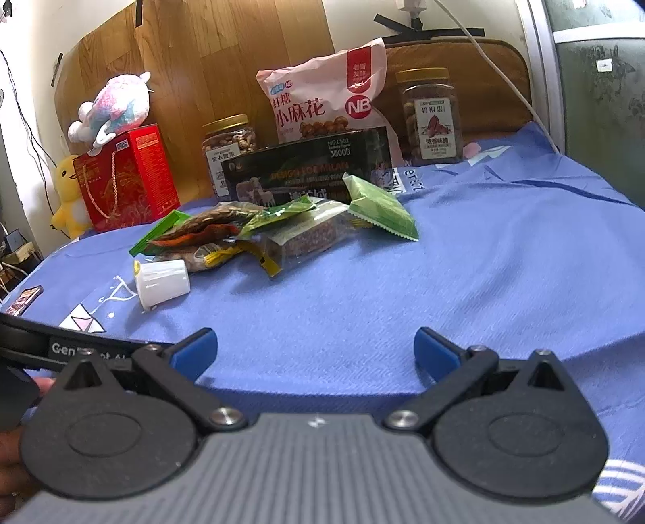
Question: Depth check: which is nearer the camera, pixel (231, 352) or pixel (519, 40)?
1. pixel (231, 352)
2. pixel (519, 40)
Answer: 1

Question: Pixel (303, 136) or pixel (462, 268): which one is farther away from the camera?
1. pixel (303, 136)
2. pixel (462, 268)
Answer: 1

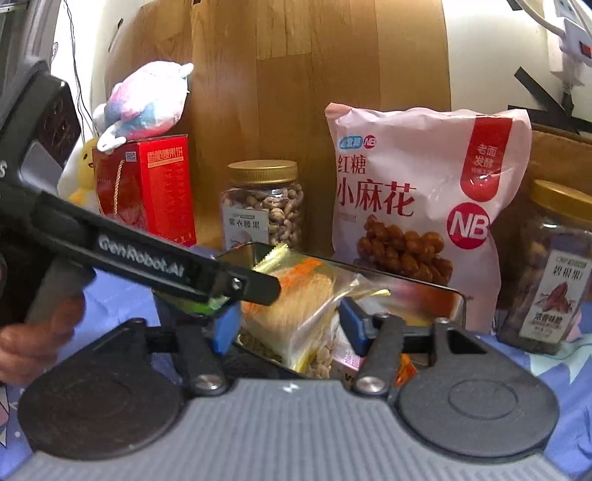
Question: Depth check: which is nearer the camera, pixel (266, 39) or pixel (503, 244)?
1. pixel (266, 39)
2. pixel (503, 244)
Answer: 2

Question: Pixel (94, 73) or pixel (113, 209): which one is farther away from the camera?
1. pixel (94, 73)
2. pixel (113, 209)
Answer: 1

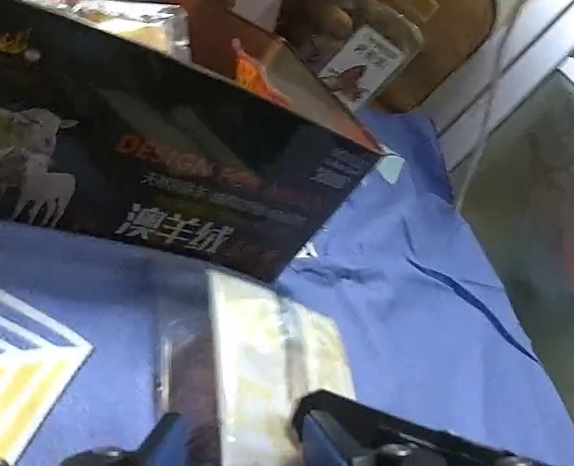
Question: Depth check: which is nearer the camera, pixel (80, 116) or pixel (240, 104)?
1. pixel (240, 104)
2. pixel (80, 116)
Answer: 2

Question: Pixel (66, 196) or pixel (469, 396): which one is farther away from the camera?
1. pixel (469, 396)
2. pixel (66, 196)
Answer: 1

